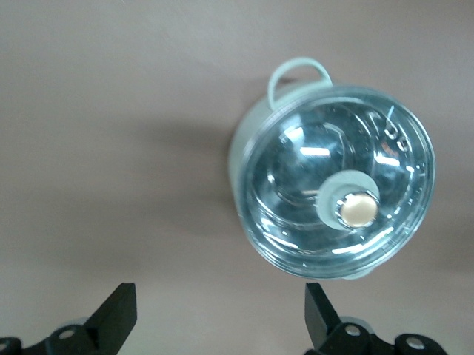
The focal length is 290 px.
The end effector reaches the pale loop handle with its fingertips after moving seven centimetres to the right, seventeen centimetres up and fifteen centimetres forward.
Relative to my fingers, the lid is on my right.
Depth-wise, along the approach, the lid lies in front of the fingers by fifteen centimetres.
